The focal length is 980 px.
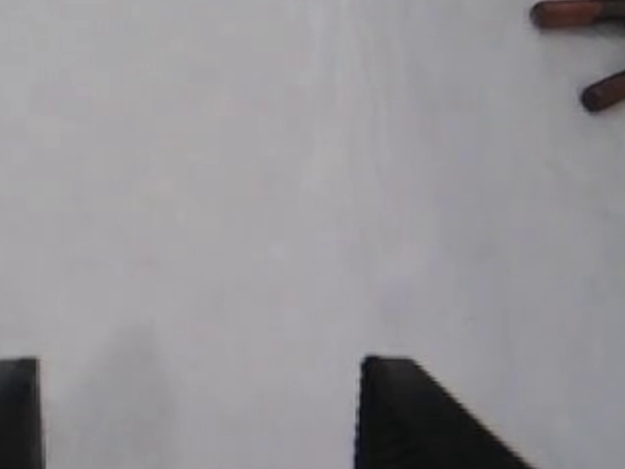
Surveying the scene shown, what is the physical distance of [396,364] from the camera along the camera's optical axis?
117 mm

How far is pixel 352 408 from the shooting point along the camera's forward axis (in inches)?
9.81

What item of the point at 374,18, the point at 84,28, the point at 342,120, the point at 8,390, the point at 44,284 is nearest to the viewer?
the point at 8,390

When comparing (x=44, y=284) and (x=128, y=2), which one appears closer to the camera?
(x=44, y=284)

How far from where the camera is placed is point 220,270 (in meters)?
0.24

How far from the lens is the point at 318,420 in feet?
0.79

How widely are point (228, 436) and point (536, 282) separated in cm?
13.0

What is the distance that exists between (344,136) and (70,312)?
10.8 cm

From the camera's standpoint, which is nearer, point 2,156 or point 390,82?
point 2,156

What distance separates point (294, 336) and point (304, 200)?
0.131 feet

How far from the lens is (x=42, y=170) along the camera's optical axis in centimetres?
21.8

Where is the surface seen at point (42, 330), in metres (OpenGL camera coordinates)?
(-0.056, -0.020, -0.204)

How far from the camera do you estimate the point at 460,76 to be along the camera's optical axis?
0.33m

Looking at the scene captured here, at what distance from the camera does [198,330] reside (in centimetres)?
22.9

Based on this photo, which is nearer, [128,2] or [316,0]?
[128,2]

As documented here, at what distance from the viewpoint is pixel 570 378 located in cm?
30.7

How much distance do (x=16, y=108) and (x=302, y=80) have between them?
9.4 cm

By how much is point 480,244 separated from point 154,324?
0.12m

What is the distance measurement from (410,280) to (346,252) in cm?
2.3

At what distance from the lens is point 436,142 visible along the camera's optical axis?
0.31 m

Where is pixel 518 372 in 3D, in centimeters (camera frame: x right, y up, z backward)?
(5.7, -3.9, -29.3)

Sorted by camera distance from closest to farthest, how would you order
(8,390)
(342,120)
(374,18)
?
1. (8,390)
2. (342,120)
3. (374,18)

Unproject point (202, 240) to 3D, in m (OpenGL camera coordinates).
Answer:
(-0.027, -0.002, -0.239)
